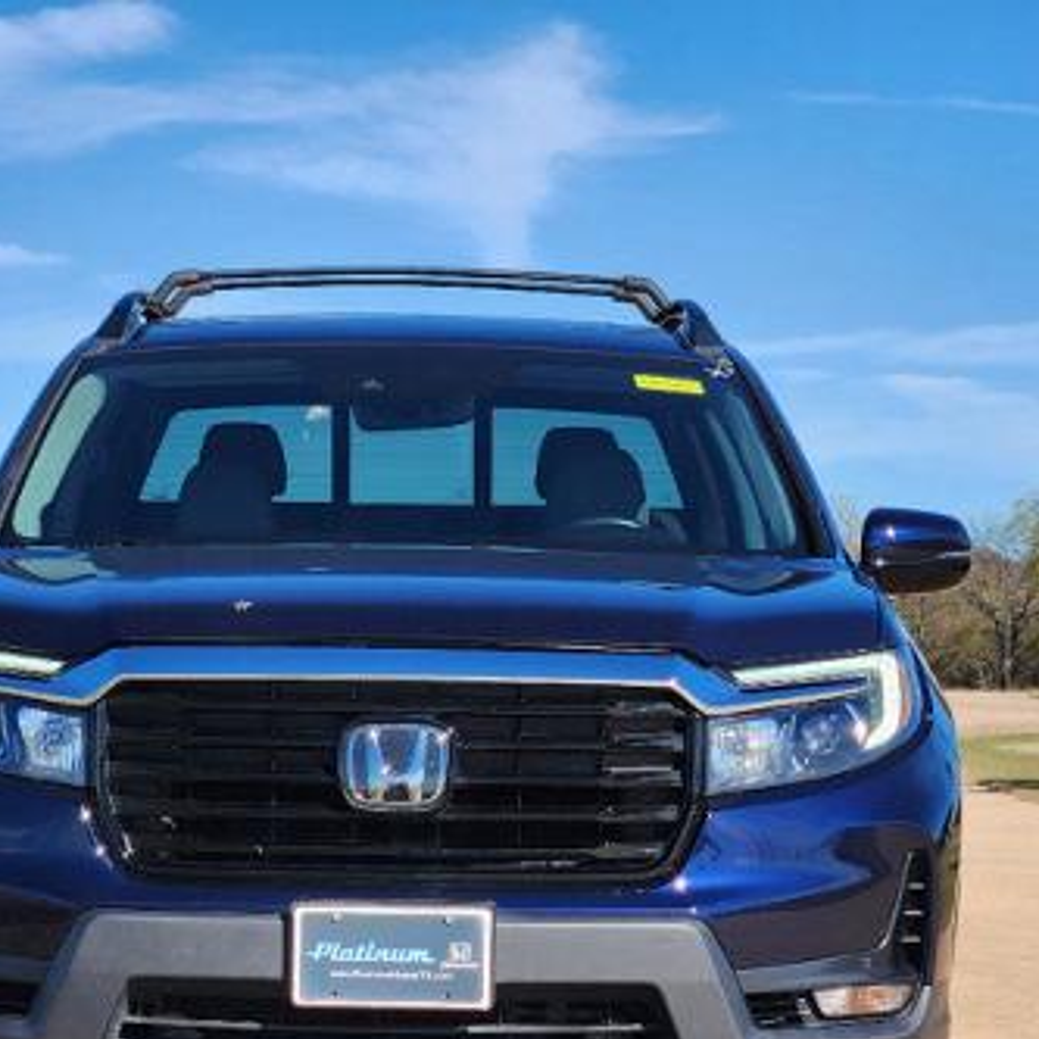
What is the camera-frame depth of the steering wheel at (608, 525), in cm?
683.8
